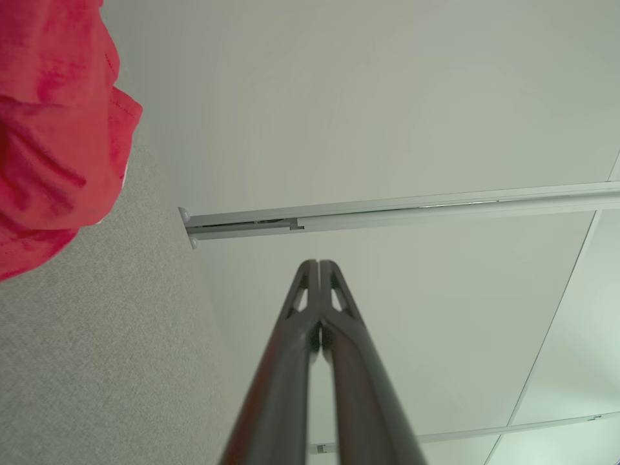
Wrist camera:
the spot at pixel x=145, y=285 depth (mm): 281
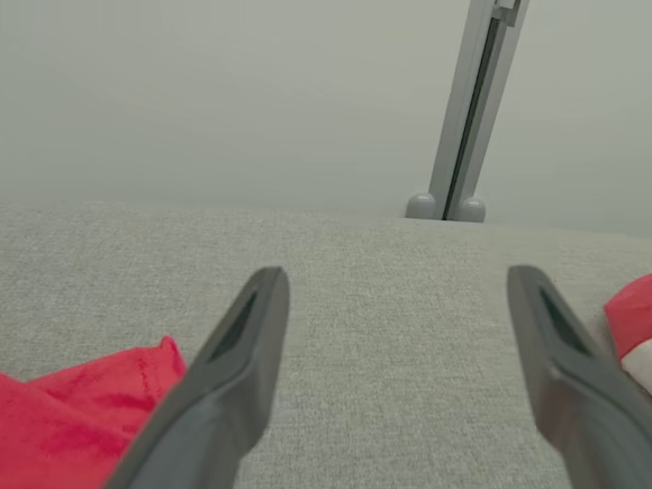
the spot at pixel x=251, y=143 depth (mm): 686
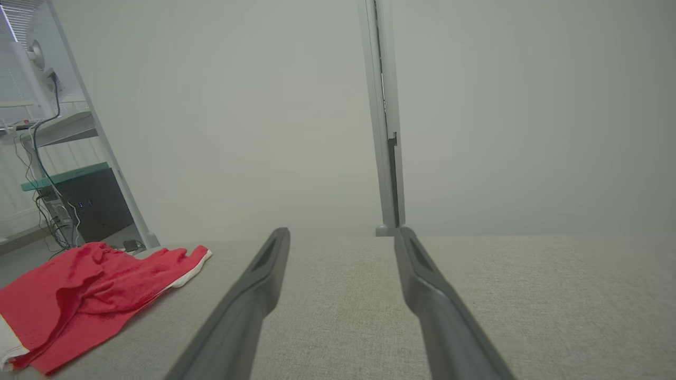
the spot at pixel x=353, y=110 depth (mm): 667
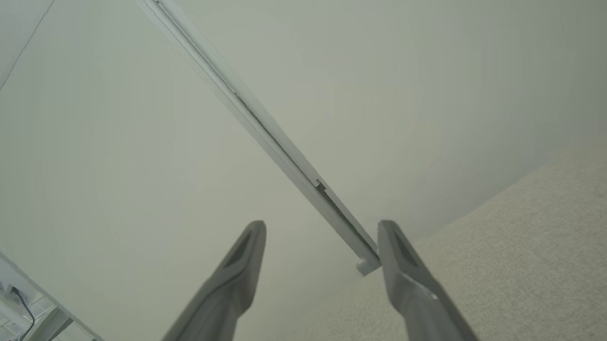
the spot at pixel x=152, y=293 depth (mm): 892
